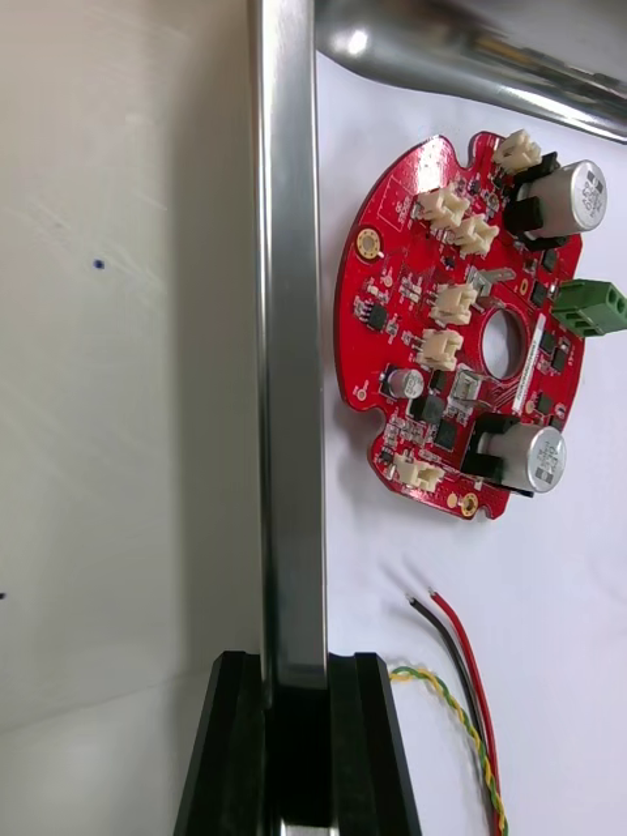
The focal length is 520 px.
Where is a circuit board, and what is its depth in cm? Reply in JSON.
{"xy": [382, 315], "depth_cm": 14.1}
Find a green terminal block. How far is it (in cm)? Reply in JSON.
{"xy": [580, 306], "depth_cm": 16.8}
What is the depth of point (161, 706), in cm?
12.2
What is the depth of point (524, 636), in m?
0.193
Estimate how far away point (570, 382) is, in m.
0.180
